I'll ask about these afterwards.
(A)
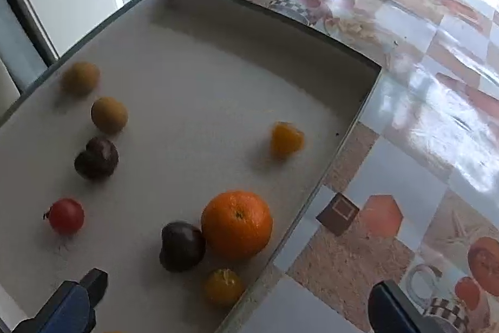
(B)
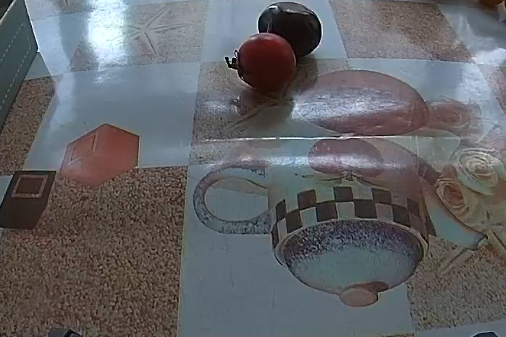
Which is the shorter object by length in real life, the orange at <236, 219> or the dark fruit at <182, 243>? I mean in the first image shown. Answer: The dark fruit
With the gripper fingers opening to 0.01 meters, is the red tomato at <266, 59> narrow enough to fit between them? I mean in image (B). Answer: No
